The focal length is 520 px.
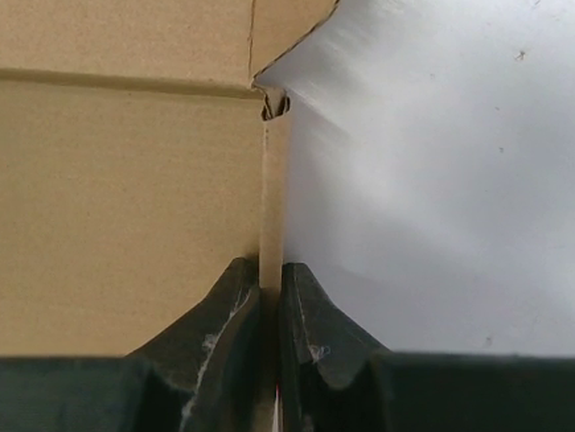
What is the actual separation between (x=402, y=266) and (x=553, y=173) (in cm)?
4.4

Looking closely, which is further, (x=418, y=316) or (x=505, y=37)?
(x=418, y=316)

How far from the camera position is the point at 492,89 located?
0.407 feet

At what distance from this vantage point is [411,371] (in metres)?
0.033

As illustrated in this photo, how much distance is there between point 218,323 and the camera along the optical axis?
9.3 cm

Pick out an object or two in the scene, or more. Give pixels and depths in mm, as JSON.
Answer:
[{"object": "box floor", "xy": [58, 213], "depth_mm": 157}, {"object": "upright side wall", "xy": [271, 198], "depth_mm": 139}]

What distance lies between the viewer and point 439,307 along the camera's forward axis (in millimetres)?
144

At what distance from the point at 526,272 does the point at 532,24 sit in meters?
0.062

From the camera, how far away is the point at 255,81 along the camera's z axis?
0.133 meters

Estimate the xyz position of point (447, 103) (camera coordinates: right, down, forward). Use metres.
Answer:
(0.039, -0.027, 0.127)

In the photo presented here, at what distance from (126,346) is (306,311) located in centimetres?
9.6

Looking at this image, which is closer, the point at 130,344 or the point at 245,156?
the point at 245,156

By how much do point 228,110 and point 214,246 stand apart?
4.1cm

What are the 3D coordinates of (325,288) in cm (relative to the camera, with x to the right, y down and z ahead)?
(1.1, 2.1, 15.1)

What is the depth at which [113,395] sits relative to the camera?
0.103 ft

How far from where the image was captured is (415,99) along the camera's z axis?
0.420ft

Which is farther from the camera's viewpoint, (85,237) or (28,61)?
(85,237)

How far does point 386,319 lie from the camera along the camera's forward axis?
149 mm
